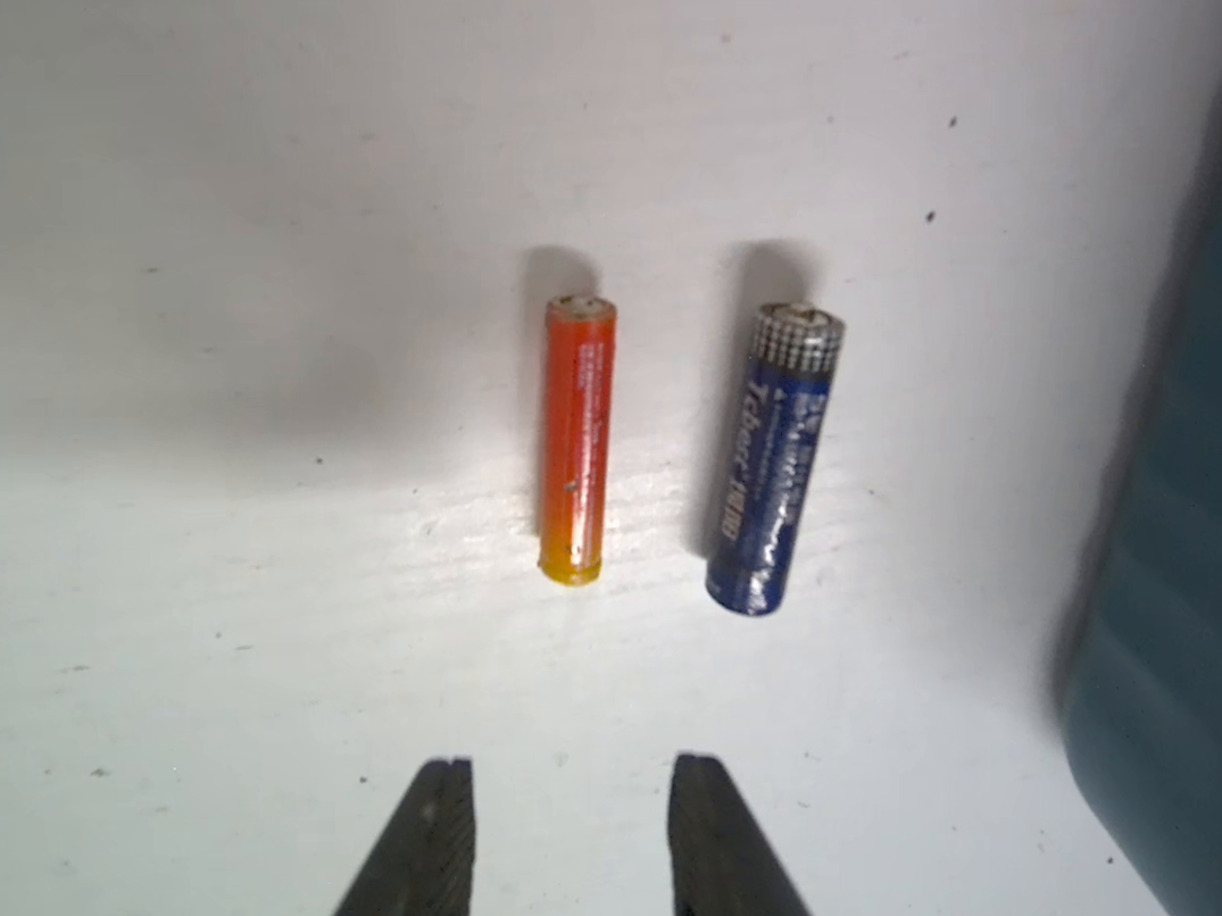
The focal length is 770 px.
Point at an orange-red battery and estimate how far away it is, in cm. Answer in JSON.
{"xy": [579, 317], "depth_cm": 10.8}
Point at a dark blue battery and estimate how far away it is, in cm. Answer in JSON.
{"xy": [798, 335], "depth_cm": 11.0}
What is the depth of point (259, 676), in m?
0.128
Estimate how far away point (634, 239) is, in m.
0.113
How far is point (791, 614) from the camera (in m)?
0.144
